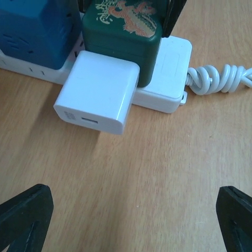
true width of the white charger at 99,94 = 4.9 cm
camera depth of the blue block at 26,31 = 15.3 cm
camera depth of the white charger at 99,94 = 14.3 cm
